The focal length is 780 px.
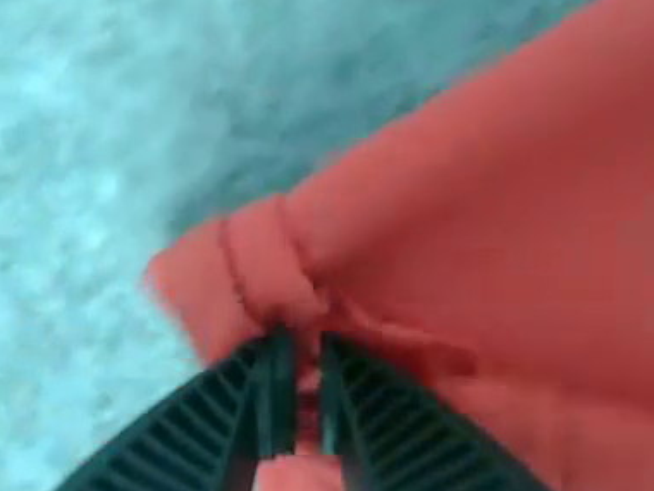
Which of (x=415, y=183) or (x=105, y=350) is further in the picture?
(x=105, y=350)

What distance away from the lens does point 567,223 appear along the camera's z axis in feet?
0.37

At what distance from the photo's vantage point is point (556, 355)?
12.0 cm

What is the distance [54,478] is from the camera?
0.485 ft

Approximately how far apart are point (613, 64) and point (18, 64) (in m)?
0.10

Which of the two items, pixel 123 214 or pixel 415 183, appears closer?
pixel 415 183

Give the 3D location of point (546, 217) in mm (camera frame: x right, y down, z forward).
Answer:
(32, -4, 114)

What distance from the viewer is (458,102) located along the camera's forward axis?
11.2 centimetres

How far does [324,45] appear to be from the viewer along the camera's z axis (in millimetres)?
122

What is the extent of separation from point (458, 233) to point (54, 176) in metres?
0.07

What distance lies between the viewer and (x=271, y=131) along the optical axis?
0.13 m

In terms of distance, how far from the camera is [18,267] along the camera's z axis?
141 millimetres

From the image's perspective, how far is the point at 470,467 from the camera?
0.314ft

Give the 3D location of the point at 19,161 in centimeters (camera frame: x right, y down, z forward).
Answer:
(-5.4, -1.5, 13.7)

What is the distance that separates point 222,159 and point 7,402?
6.3 cm

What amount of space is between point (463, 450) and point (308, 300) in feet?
0.11

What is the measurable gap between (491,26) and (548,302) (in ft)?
0.14

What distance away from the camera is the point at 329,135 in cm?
12.5

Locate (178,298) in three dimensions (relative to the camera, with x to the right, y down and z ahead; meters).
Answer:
(-0.024, 0.008, 0.124)

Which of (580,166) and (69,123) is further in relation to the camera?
(69,123)
